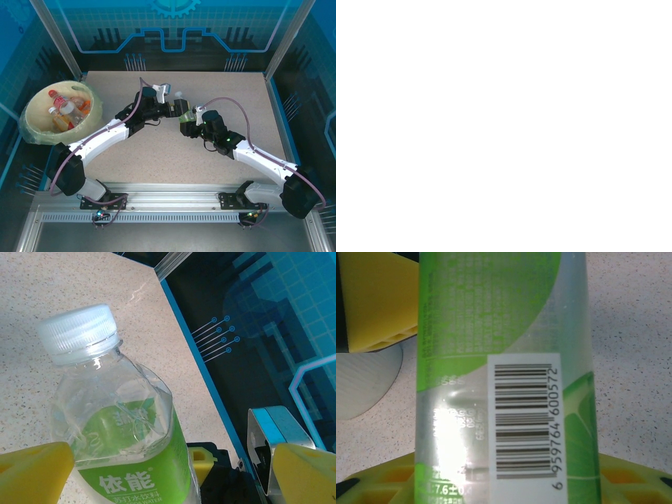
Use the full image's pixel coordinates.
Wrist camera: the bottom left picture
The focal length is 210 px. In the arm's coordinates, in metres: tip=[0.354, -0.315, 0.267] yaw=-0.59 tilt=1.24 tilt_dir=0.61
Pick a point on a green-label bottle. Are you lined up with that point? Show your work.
Green-label bottle: at (126, 430)
Spot straight below the gripper: (17, 490)
Error right in the picture ≈ -0.023 m (measured parallel to the ground, though from here the point appears right of the landing spot)
Error up in the picture ≈ 0.005 m
Picture right, in the arm's axes = (cos(yaw), sin(yaw)) = (cos(-0.59), sin(-0.59)) = (0.831, -0.556)
Picture up, in the arm's axes = (-sin(yaw), cos(yaw)) = (0.556, 0.831)
Move = error right · picture right + error up · picture up = -0.023 · (0.831, -0.556) + 0.005 · (0.556, 0.831) = (-0.016, 0.017) m
New position = tip + move = (0.354, -0.315) + (-0.016, 0.017) = (0.338, -0.298) m
Distance to move = √((-0.016)² + 0.017²) = 0.023 m
Lined up (within 0.02 m)? 0.023 ≥ 0.02, so no
